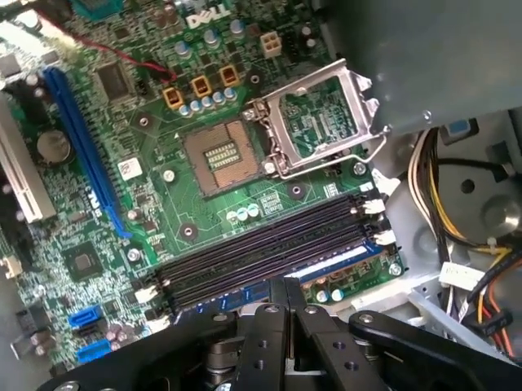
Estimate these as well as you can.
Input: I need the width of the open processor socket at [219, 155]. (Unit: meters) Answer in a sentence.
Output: Side to side, the width of the open processor socket at [219, 155] is about 0.04 m.
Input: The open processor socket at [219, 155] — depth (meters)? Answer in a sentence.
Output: The open processor socket at [219, 155] appears at a camera distance of 0.20 m.
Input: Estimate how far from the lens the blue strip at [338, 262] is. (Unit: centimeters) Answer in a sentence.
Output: In camera coordinates, the blue strip at [338, 262] has a depth of 18 cm.
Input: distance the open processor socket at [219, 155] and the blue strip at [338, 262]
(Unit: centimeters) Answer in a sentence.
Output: The direct distance between the open processor socket at [219, 155] and the blue strip at [338, 262] works out to 10 cm.
